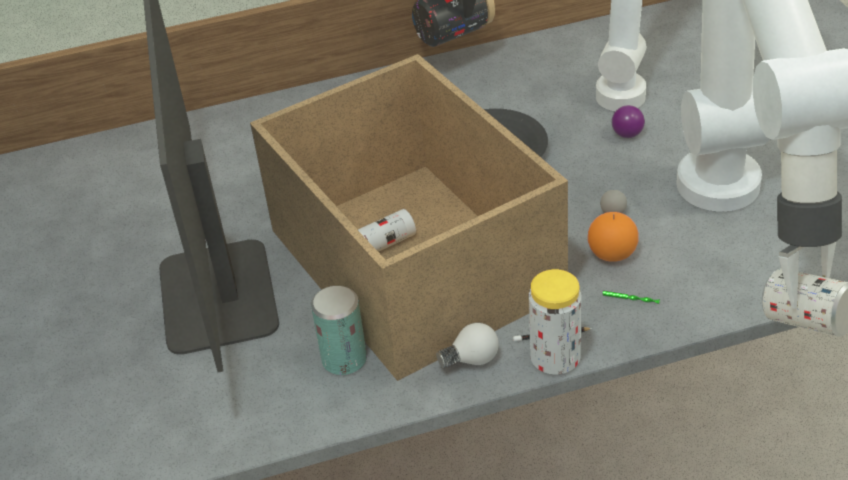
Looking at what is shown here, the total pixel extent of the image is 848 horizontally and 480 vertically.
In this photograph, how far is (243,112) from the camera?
2.272m

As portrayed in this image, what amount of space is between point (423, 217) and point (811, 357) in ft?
4.349

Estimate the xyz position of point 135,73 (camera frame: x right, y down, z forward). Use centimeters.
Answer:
(-51.6, -29.8, 220.6)

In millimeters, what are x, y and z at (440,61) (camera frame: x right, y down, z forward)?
(31, -340, 2348)

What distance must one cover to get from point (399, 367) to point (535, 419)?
3.807 ft

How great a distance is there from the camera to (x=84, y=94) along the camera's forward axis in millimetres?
2203

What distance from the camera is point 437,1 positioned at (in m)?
2.182

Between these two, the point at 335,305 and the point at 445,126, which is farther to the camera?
the point at 445,126

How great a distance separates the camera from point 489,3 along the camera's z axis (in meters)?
2.218

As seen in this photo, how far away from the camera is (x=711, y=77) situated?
6.092 feet

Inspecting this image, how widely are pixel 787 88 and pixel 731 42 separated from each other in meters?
0.299

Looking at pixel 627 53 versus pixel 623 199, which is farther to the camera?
pixel 627 53

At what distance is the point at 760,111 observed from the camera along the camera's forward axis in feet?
5.287

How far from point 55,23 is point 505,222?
120.74 inches

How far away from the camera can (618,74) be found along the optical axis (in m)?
2.138

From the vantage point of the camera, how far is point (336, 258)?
1.767 m

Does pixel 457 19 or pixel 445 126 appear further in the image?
pixel 457 19
